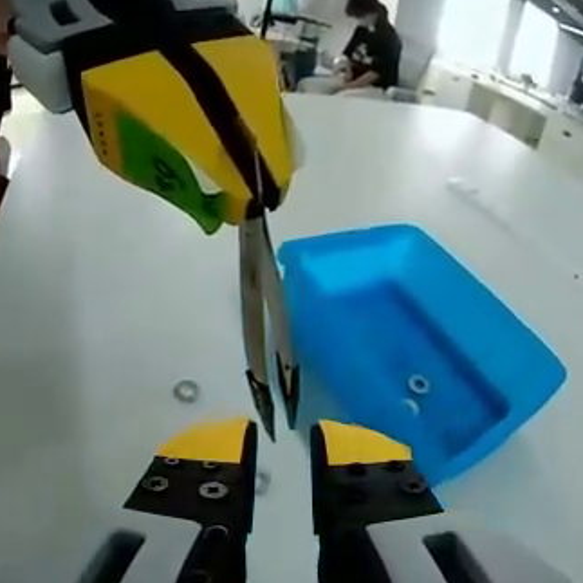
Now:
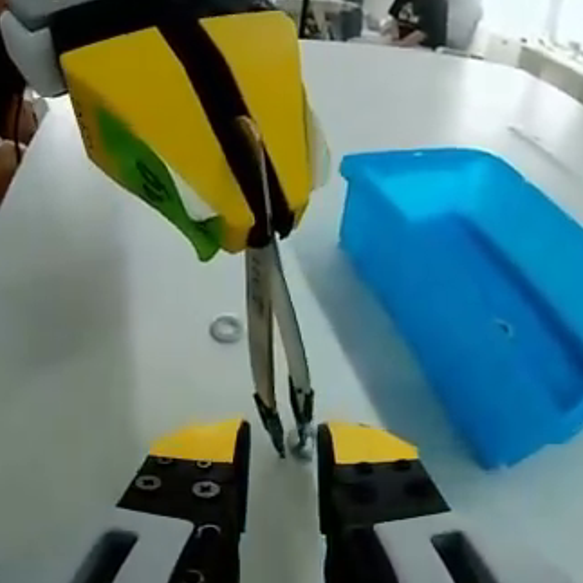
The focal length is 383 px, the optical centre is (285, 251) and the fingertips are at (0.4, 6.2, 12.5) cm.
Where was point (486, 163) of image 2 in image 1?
[411, 236]
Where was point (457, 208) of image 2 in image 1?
[386, 274]
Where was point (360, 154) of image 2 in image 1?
[295, 241]
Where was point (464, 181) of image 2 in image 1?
[391, 253]
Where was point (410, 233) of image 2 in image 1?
[339, 306]
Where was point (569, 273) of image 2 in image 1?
[481, 333]
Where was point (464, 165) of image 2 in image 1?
[390, 239]
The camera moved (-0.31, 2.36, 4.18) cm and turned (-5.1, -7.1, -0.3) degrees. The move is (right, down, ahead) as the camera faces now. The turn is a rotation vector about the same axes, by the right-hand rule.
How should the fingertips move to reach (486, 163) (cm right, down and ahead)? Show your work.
Match in image 1: (411, 236)
Lens distortion: too large to triangulate
Depth by eye ≈ 22.8 cm
Right of the camera ≈ 13.5 cm
Down from the camera ≈ -5.9 cm
Offset = (right, down, depth) − fingertips = (13.5, -5.9, 22.8) − (0.4, 6.2, 12.5) = (13.1, -12.1, 10.3) cm
Is that point where the fingertips would close? no
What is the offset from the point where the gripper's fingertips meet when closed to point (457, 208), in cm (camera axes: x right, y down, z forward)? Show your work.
Match in image 1: (386, 274)
Lens distortion: too large to triangulate
Depth by eye ≈ 24.7 cm
Right of the camera ≈ 12.0 cm
Down from the camera ≈ -3.0 cm
Offset = (right, down, depth) − fingertips = (12.0, -3.0, 24.7) − (0.4, 6.2, 12.5) = (11.6, -9.2, 12.2) cm
Is that point where the fingertips would close? no
